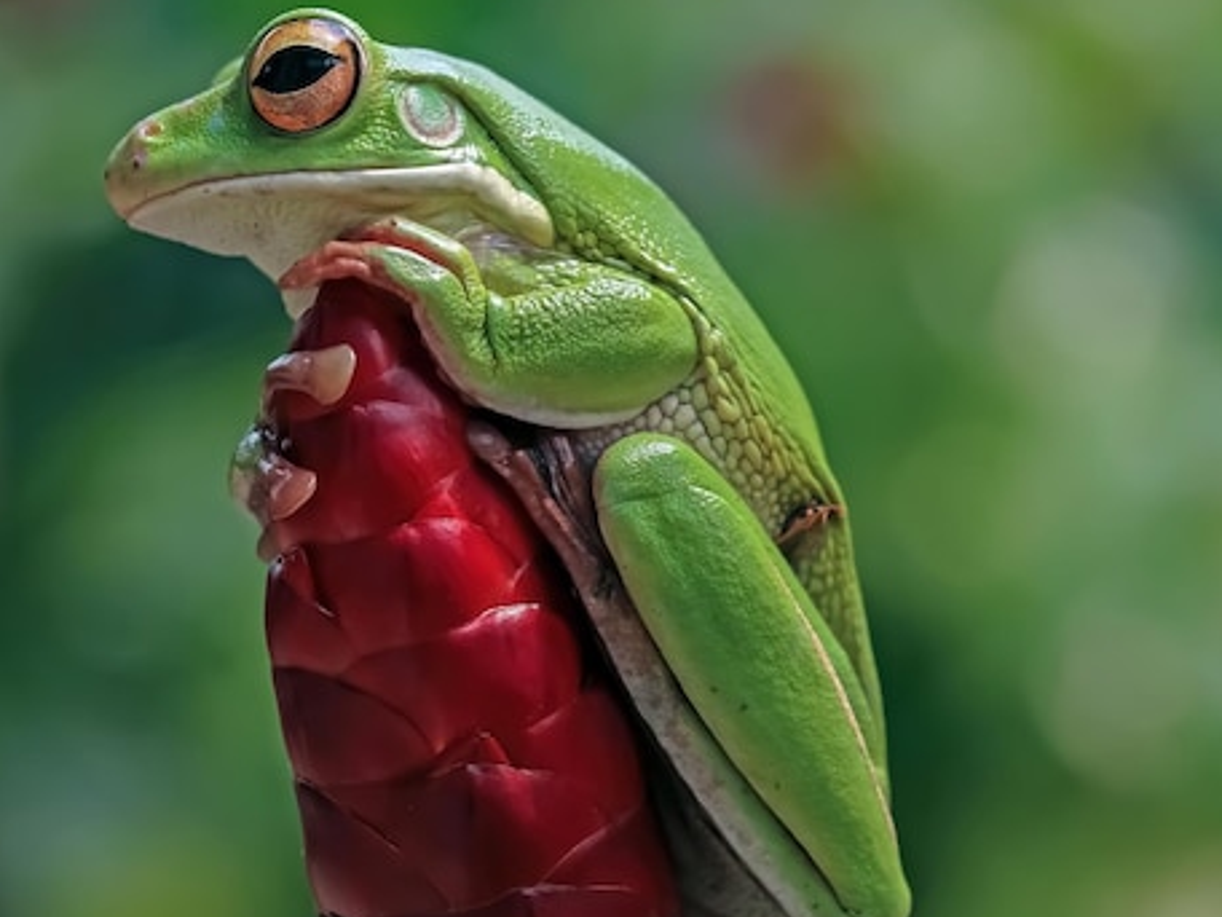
What's the distance from my viewpoint to the green tree frog, in centimetres?
19.9 cm
What depth does the camera see the spot at column 550, row 650 at, in centimetres?
18.7 cm
What is the distance between the green tree frog at column 612, row 422 and the spot at column 529, row 840, measured point to point, in centimetres?
3.4 cm
What is the distance between the camera and the spot at column 360, row 660, in centimetres?
18.2 cm
Is the gap between the camera and the spot at column 325, row 71 smaller than 10 cm? Answer yes or no.
no
Could you estimate how far the spot at column 529, row 840 is from the camera, in centimetres?
18.3 cm
